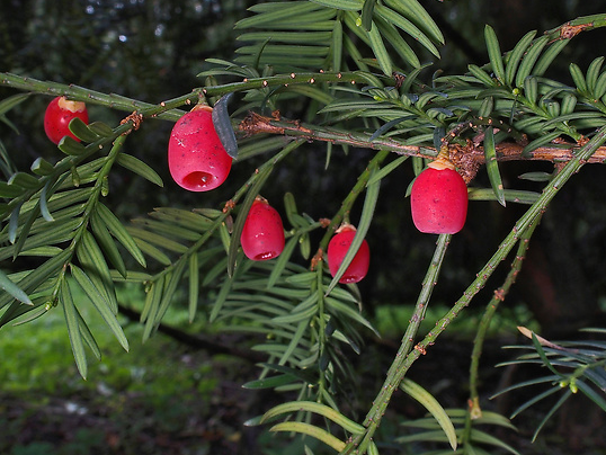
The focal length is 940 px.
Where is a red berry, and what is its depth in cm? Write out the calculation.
Pixel: (197, 152)
Endpoints: (192, 109), (203, 190)
Span in the image = √((203 − 192)² + (190 − 109)²) = 82 px
True span ≈ 1.2 cm
Depth = focal length × true span ÷ span in the image = 940 × 1.2 ÷ 82 = 13.8 cm
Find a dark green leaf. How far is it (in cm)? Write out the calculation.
Pixel: (73, 328)
Endpoints: (63, 280), (85, 377)
Span in the image = √((85 − 63)² + (377 − 280)²) = 99 px
True span ≈ 1.5 cm
Depth = focal length × true span ÷ span in the image = 940 × 1.5 ÷ 99 = 14.2 cm
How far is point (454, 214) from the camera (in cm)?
14.1
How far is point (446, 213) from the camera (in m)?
0.140
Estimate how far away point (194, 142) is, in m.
0.135
